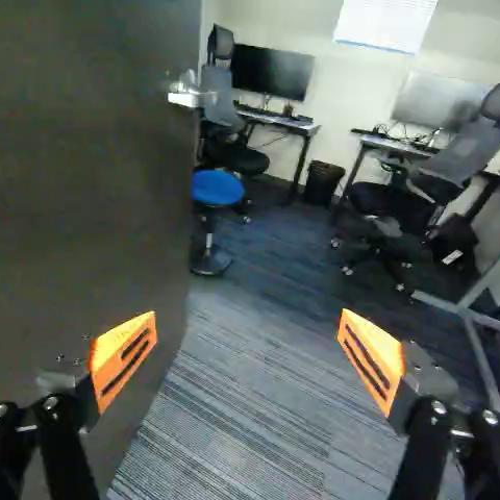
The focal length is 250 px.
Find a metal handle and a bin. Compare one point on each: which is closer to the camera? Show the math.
Metal handle: pixel (193, 98), depth: about 51.8 cm
Bin: pixel (322, 181), depth: about 268.0 cm
Depths: 51.8 < 268.0
Closer to the camera: metal handle
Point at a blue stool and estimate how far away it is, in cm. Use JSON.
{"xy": [217, 189], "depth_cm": 128.2}
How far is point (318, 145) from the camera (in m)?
2.734
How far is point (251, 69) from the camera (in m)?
2.419
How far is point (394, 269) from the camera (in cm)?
190.7
